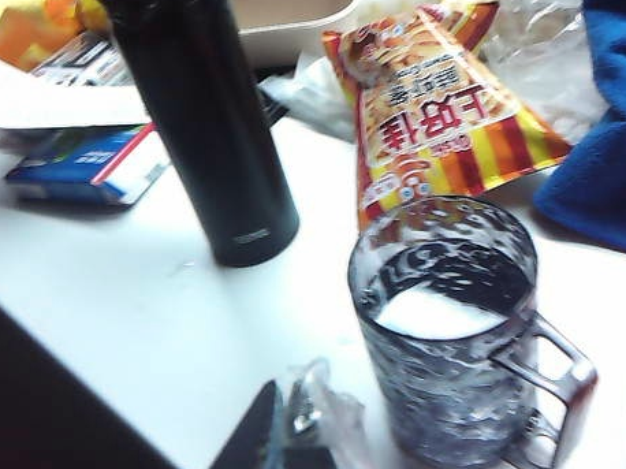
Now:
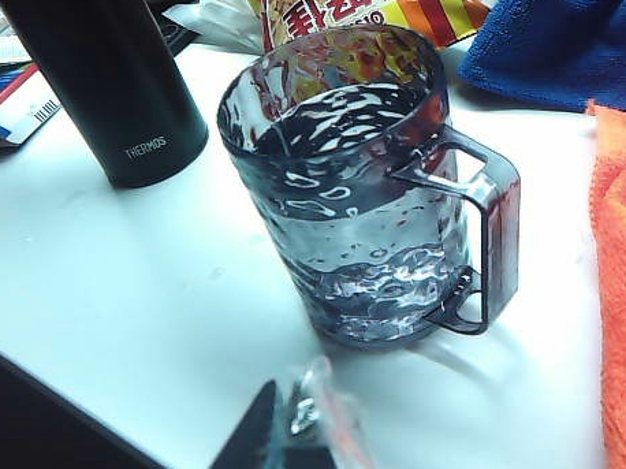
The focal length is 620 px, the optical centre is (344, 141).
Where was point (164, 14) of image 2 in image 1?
[261, 86]
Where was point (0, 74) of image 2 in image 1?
[116, 133]
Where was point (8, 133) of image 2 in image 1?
[122, 194]
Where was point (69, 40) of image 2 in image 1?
[203, 150]
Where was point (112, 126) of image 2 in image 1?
[226, 217]
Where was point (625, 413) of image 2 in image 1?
out of view
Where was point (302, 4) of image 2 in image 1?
[397, 120]
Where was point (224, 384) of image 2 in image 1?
out of view
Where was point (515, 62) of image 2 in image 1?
[588, 202]
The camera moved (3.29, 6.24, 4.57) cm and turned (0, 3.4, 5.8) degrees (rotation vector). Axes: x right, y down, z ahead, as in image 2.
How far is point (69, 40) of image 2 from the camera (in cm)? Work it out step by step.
Same point in image 1: (203, 150)
Lens distortion: small
Corrected for the turn = (203, 150) rotated by (0, -3.4, -5.8) degrees = (165, 166)
Parallax in y = 166 - 40 = 126 px
Pixels from centre = 166 - 141 = 25 px
Depth = (focal length · move down - pixels from centre · move ahead) / parallax = (620 · 6.24 - 25 · 4.57) / 126 = (3868.8 - 114.25) / 126 = 3754.55 / 126 = 29.8 cm
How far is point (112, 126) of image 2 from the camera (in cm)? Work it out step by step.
Same point in image 1: (226, 217)
Lens distortion: small
Corrected for the turn = (226, 217) rotated by (0, -3.4, -5.8) degrees = (196, 232)
Parallax in y = 232 - 126 = 106 px
Pixels from centre = 232 - 141 = 91 px
Depth = (focal length · move down - pixels from centre · move ahead) / parallax = (620 · 6.24 - 91 · 4.57) / 106 = (3868.8 - 415.87) / 106 = 3452.93 / 106 = 32.6 cm
